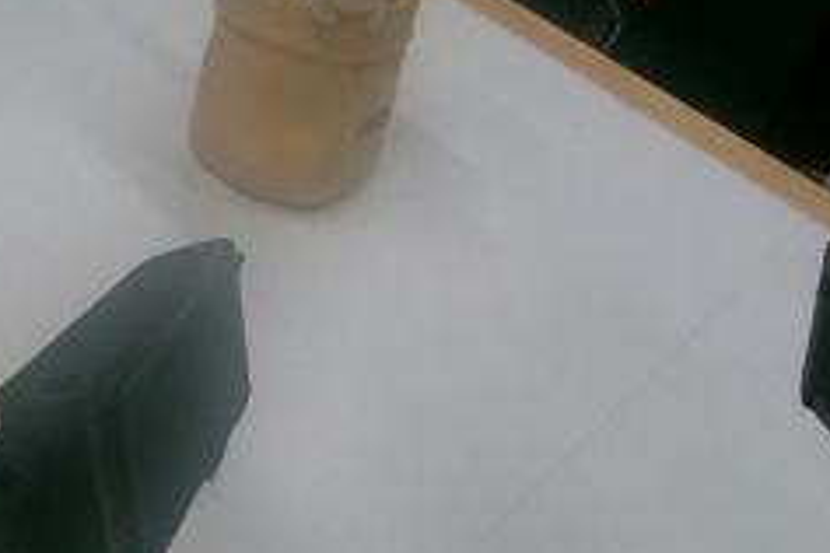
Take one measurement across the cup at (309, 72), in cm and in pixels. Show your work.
True span: about 6.7 cm
Edge pixels: (208, 47), (395, 93)
Span in pixels = sqrt((395 - 208)^2 + (93 - 47)^2) = 193 px
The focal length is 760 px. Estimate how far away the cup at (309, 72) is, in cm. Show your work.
Distance = focal length * true span / span in pixels = 760 * 6.7 / 193 = 26.4 cm
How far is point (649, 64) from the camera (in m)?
2.001
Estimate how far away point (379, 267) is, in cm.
27.5
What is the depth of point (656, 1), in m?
1.955
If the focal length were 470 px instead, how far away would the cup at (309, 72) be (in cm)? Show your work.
Distance = focal length * true span / span in pixels = 470 * 6.7 / 193 = 16.3 cm
